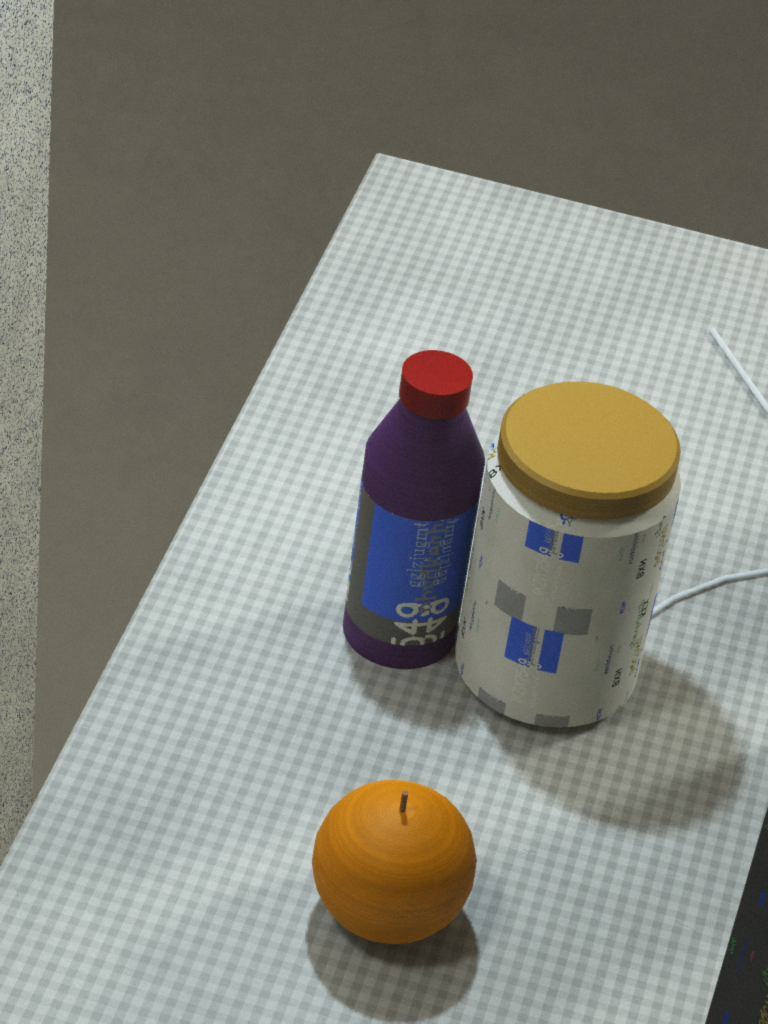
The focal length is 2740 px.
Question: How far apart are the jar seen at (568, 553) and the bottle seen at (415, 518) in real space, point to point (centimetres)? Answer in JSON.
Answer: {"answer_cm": 7.3}

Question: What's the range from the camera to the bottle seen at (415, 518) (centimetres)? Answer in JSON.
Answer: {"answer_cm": 116.8}

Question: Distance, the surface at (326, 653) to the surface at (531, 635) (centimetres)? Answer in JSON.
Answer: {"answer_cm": 10.8}

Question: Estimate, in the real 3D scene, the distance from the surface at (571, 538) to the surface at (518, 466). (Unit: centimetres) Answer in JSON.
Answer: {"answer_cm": 3.7}

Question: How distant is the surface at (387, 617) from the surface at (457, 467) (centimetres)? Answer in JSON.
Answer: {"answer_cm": 8.7}

